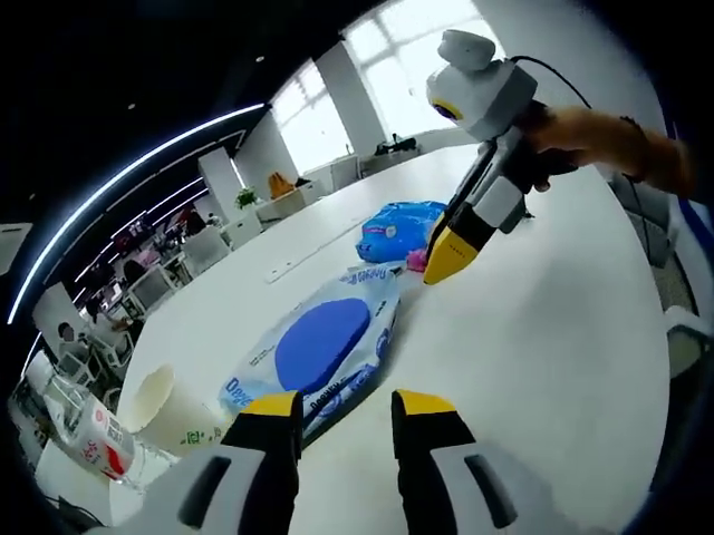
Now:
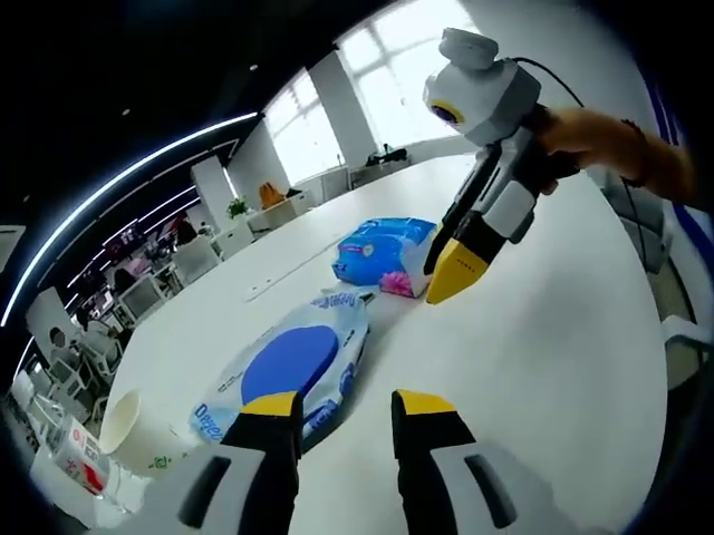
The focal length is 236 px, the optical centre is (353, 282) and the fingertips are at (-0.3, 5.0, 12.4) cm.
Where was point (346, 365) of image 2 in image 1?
[381, 330]
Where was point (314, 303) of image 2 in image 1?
[342, 280]
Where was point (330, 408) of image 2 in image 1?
[368, 371]
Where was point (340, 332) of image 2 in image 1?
[372, 303]
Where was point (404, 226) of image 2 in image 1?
[425, 209]
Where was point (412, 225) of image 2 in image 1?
[433, 208]
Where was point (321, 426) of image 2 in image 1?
[361, 388]
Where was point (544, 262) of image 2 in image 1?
[550, 252]
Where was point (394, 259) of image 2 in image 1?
[417, 238]
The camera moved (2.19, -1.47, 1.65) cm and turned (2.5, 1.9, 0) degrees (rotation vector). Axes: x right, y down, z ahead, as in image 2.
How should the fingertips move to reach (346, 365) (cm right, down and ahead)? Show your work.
Match in image 1: (381, 330)
Lens distortion: small
Without the rotation = (381, 330) rotated by (-2.5, -1.9, 0) degrees = (373, 341)
Parallax in x = 373 - 346 = 27 px
Pixels from centre = 373 - 353 = 20 px
Depth = (focal length * move right - pixels from centre * move ahead) / parallax = (236 * 2.19 - 20 * 1.65) / 27 = (516.84 - 33) / 27 = 483.84 / 27 = 17.9 cm
Right of the camera: about -0.6 cm
Down from the camera: about 6.6 cm
From the fingertips = (right, down, depth) - fingertips = (-0.6, 6.6, 17.9) - (-0.3, 5.0, 12.4) = (-0.3, 1.6, 5.5) cm
Between the fingers? no
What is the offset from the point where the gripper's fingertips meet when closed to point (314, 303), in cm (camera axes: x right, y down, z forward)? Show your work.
Match in image 1: (342, 280)
Lens distortion: small
Without the rotation = (342, 280) rotated by (-2.5, -1.9, 0) degrees = (334, 290)
Parallax in x = 334 - 314 = 20 px
Pixels from centre = 334 - 353 = -19 px
Depth = (focal length * move right - pixels from centre * move ahead) / parallax = (236 * 2.19 - (-19) * 1.65) / 20 = (516.84 - (-31.35)) / 20 = 548.19 / 20 = 27.4 cm
Right of the camera = (x - centre x) * depth / focal length = (314 - 353) * 27.4 / 236 = -4.5 cm
Down from the camera = (y - centre y) * depth / focal length = (303 - 282) * 27.4 / 236 = 2.4 cm
From the fingertips = (right, down, depth) - fingertips = (-4.5, 2.4, 27.4) - (-0.3, 5.0, 12.4) = (-4.2, -2.6, 15.0) cm
Between the fingers? no
